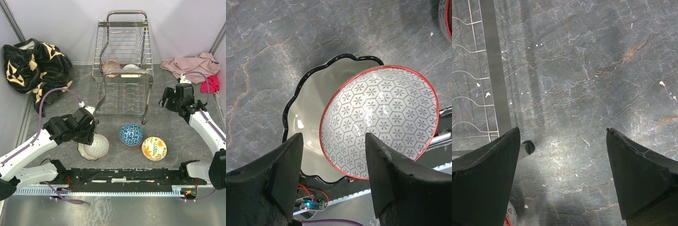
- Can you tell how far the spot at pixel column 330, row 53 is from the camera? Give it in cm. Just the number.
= 25.7
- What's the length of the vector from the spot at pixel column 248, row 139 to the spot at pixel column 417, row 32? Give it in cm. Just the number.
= 30.5
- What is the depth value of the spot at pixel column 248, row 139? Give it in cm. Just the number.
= 29.7
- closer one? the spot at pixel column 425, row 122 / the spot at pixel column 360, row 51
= spot at pixel column 425, row 122
